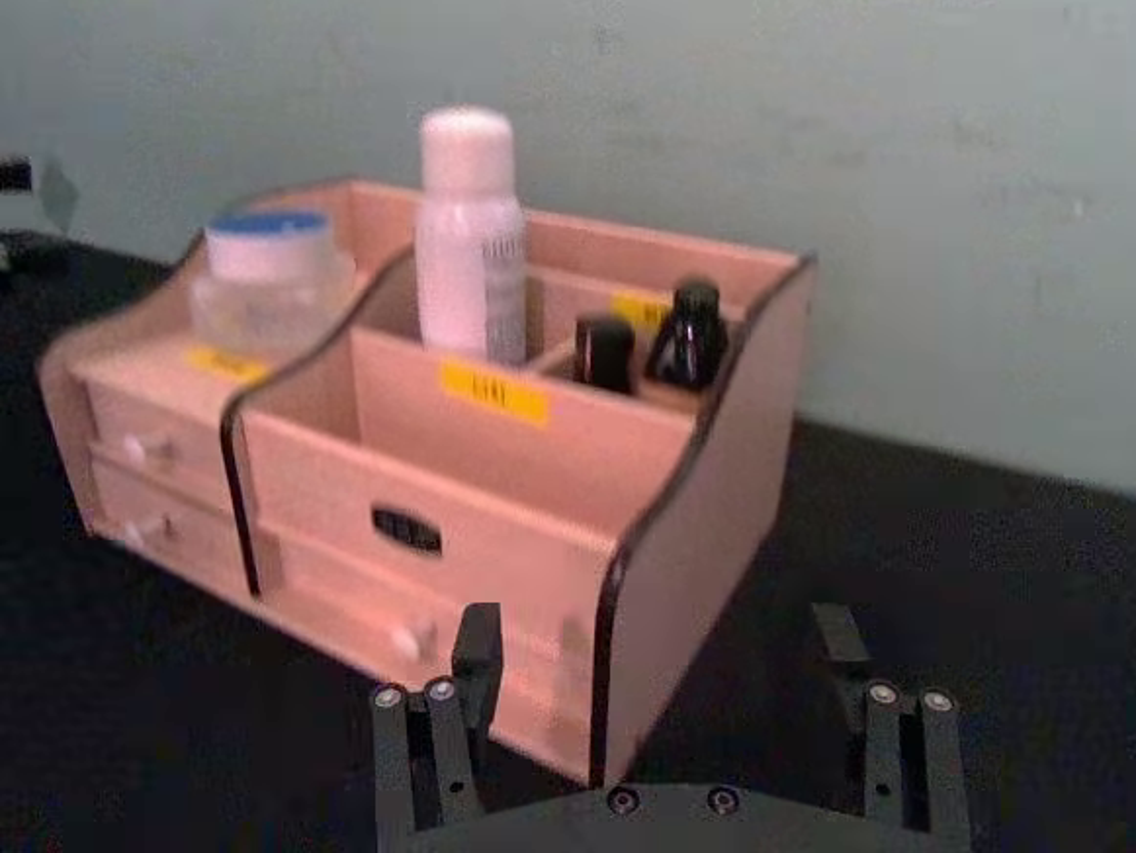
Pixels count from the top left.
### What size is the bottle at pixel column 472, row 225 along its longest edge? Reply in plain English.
The maximum extent of the bottle at pixel column 472, row 225 is roughly 3.7 inches.

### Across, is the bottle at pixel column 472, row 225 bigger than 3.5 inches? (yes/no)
no

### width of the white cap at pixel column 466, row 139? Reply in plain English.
The estimated width of the white cap at pixel column 466, row 139 is 1.3 inches.

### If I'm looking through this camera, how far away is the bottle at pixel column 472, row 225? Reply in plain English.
Seen from the camera, the bottle at pixel column 472, row 225 lies at a depth of 11.5 inches.

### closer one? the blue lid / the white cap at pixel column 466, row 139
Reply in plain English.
Of the blue lid and the white cap at pixel column 466, row 139, the lower depth value goes to the white cap.

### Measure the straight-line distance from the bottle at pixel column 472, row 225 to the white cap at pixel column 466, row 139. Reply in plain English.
The real-world distance between the bottle at pixel column 472, row 225 and the white cap at pixel column 466, row 139 is approximately 1.2 inches.

